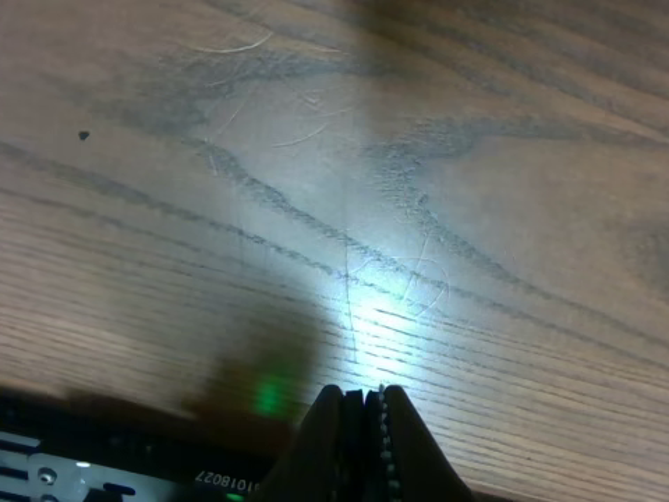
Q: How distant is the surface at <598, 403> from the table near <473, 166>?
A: 13.5 cm.
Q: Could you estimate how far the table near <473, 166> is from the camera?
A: 16.9 cm.
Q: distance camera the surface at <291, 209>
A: 18.5 cm.
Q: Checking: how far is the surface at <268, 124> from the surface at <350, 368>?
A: 11.7 cm.
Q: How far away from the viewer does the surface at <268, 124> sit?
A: 17.2 cm.
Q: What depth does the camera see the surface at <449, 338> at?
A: 20.2 cm.
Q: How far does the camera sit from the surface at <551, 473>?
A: 23.1 cm.
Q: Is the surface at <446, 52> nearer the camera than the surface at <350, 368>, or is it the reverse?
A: The surface at <446, 52>.
